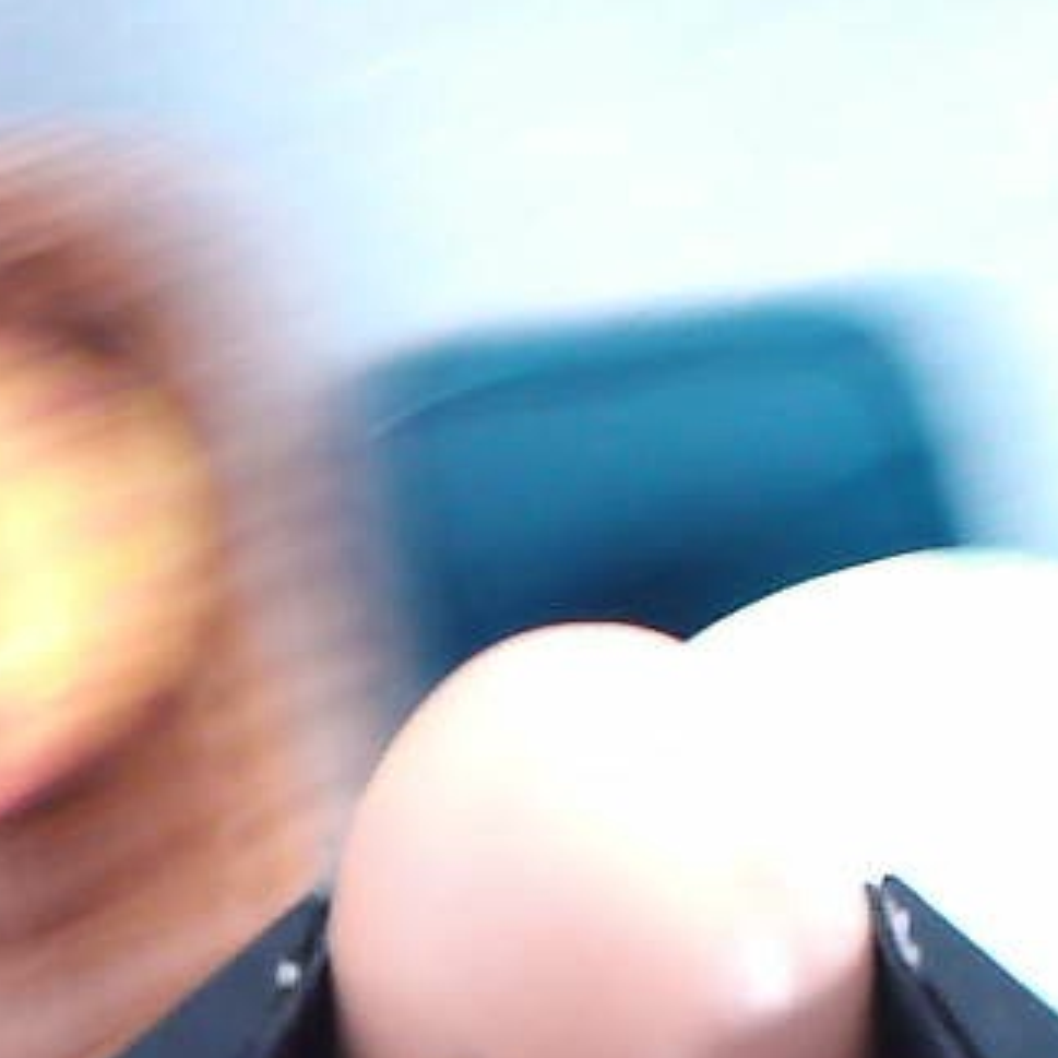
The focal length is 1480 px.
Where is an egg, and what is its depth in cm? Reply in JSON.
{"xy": [601, 958], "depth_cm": 9.6}
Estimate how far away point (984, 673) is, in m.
0.325
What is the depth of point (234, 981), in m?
0.107
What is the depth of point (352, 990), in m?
0.105
